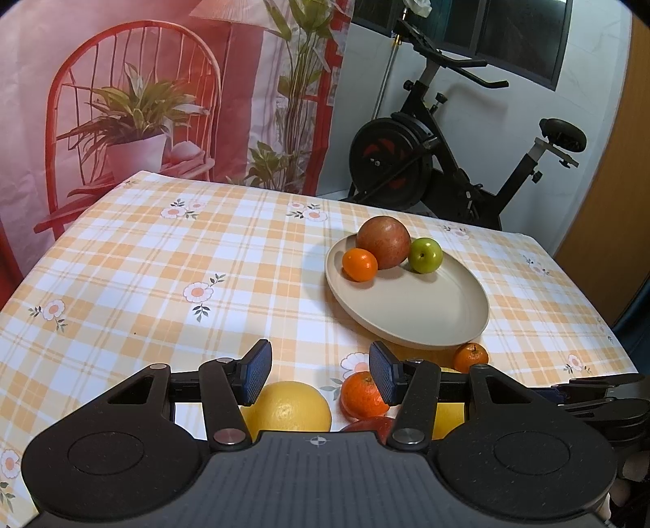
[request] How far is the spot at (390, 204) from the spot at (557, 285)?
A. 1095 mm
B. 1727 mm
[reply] A.
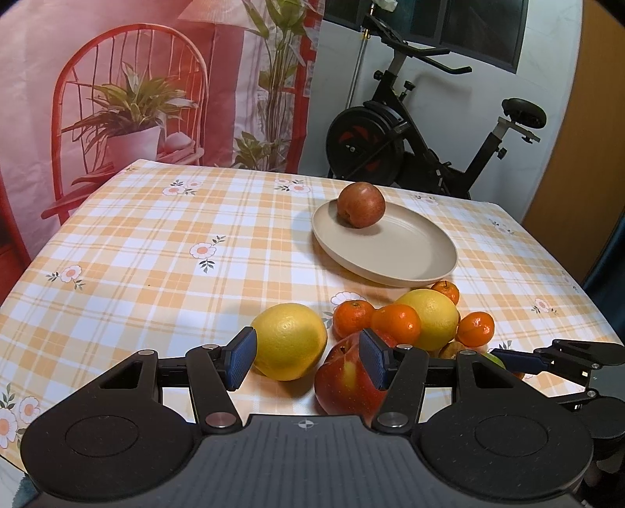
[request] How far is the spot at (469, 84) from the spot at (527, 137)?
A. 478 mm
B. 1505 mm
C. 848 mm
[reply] A.
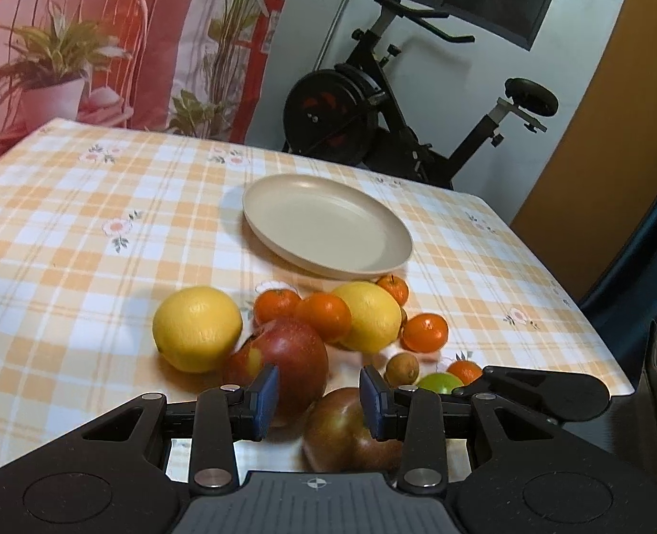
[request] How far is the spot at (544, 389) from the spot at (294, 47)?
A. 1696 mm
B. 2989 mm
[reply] A.
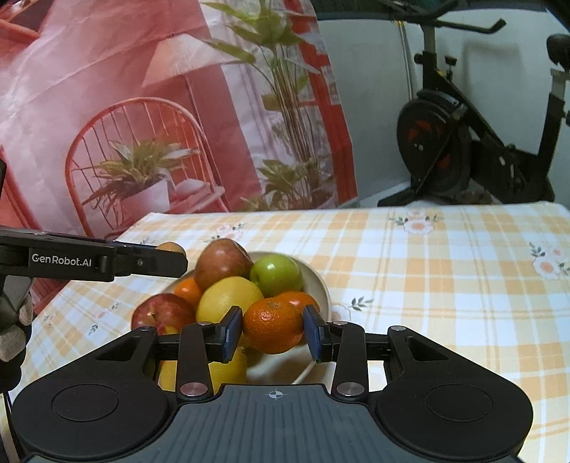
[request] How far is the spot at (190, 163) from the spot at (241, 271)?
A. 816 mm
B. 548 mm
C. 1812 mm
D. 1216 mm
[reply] B.
